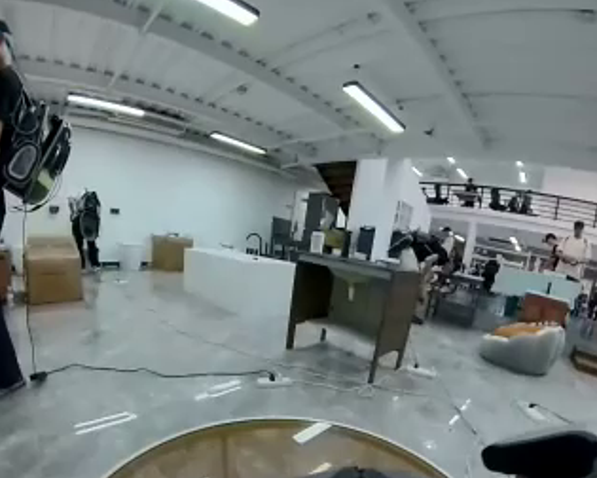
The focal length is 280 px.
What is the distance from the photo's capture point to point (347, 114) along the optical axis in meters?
4.704

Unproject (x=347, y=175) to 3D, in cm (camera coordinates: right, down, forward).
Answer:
(108.4, -147.2, 667.2)

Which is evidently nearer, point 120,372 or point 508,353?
point 120,372

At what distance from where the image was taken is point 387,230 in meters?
5.277

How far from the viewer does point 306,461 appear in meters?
0.443

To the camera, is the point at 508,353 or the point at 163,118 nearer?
the point at 508,353

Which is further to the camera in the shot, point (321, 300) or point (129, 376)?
point (321, 300)

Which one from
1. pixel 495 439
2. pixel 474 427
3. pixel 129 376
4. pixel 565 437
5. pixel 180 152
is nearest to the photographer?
pixel 565 437

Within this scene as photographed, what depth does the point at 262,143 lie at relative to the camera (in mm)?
6028

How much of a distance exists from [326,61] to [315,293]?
276.5 centimetres

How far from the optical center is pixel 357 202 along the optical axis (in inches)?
234.42

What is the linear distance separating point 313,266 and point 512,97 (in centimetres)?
305.5

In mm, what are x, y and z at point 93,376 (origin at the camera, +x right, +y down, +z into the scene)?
(-1203, 683, 1380)

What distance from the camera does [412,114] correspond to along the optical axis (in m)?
4.063

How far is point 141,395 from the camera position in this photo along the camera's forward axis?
49.79 inches

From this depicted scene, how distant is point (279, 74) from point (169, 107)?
6.713 ft

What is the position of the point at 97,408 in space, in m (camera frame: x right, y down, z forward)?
(-0.992, 0.710, 1.093)

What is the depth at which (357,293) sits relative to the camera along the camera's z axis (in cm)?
217.5

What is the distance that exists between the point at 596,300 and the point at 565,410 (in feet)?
23.703

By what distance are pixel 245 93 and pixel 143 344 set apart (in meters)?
3.972

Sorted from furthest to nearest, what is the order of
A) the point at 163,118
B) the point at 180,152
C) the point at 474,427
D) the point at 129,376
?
1. the point at 180,152
2. the point at 163,118
3. the point at 129,376
4. the point at 474,427

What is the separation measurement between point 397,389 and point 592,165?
4269 mm

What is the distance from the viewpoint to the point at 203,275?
3.609m
